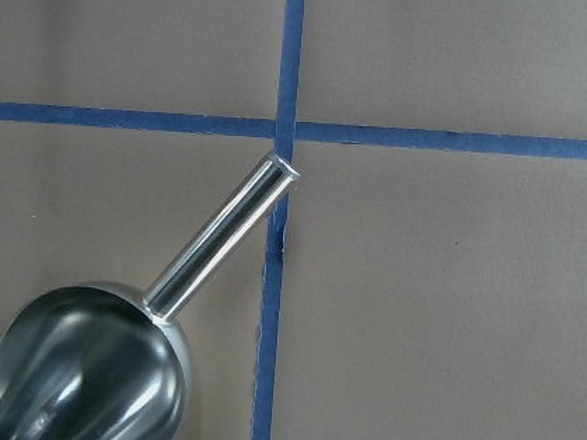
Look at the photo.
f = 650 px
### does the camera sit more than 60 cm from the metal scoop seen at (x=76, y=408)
Nope

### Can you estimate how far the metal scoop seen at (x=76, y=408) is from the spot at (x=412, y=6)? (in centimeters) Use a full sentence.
The straight-line distance between the spot at (x=412, y=6) and the metal scoop seen at (x=76, y=408) is 27.0 cm.

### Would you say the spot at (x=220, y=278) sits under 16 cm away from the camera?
Nope

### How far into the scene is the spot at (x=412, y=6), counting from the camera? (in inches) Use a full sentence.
The spot at (x=412, y=6) has a depth from the camera of 13.7 in.

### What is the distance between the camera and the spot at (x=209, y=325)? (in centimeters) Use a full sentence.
Along the camera's viewing axis, the spot at (x=209, y=325) is 35.2 cm out.

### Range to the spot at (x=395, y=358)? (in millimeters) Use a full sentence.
The depth of the spot at (x=395, y=358) is 348 mm.

